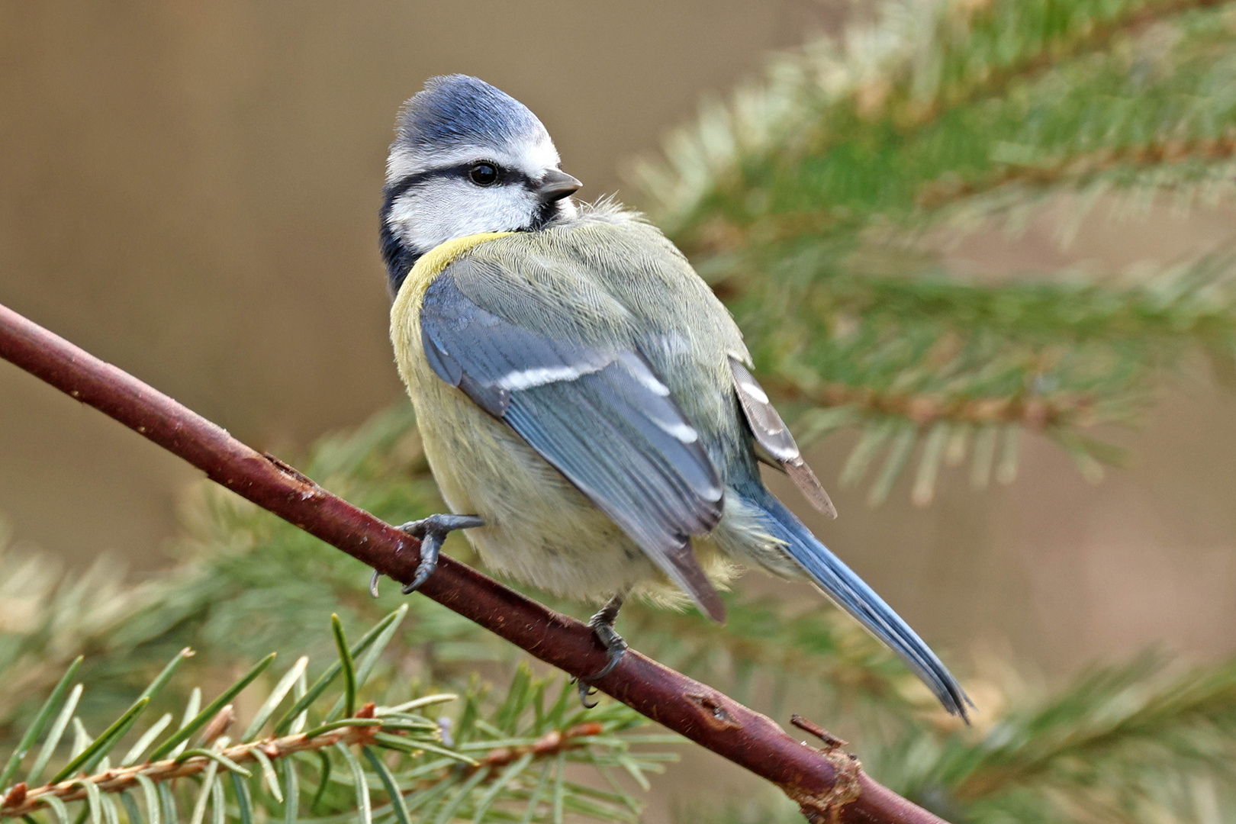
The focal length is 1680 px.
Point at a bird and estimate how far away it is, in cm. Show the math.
Pixel: (587, 385)
Opposite edges: (394, 139), (963, 716)
Size in pixels = √((963 − 394)² + (716 − 139)²) = 810 px
Real size ≈ 11.0 cm
Depth = focal length × real size / size in pixels = 1680 × 11.0 / 810 = 22.8 cm
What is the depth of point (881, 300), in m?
0.273
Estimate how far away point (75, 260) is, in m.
0.327
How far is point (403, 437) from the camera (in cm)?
26.5
